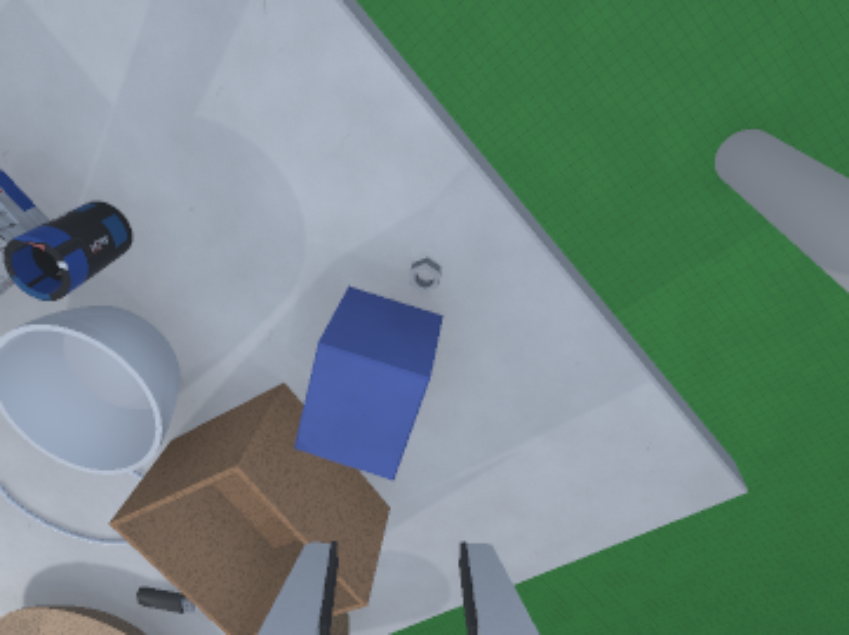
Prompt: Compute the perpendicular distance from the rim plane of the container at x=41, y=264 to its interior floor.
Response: 2 in

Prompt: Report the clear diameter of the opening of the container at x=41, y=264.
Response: 1 in

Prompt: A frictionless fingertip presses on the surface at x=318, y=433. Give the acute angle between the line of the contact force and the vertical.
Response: 0 degrees

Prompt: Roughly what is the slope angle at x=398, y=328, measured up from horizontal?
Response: 90 degrees

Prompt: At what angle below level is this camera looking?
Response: 59 degrees

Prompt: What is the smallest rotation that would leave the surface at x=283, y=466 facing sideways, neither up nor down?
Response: 0 degrees

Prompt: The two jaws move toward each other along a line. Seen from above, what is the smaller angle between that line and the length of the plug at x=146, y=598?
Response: 1 degree

